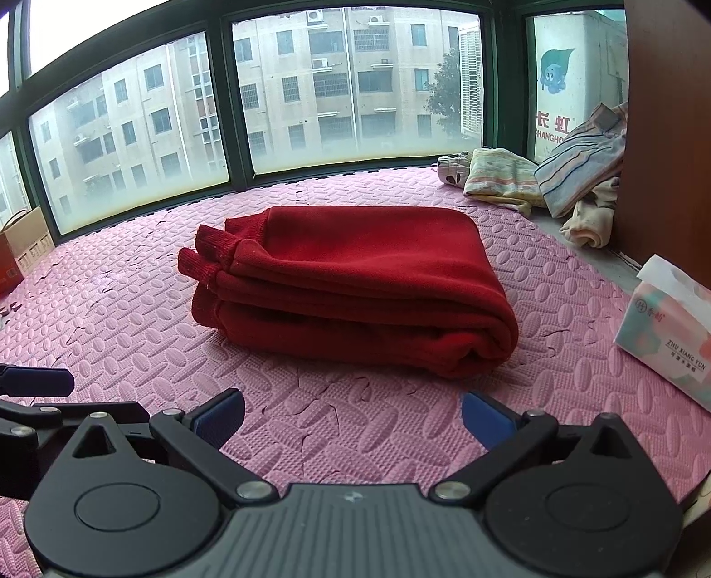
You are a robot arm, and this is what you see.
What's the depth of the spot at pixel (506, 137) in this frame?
~0.692 m
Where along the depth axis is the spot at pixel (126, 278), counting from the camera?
~0.396 m
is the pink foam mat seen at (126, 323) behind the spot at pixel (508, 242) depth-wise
no
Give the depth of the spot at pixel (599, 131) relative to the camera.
~0.402 m
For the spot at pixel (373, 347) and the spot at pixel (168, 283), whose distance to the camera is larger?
the spot at pixel (168, 283)
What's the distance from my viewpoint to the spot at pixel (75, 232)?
~0.665 m
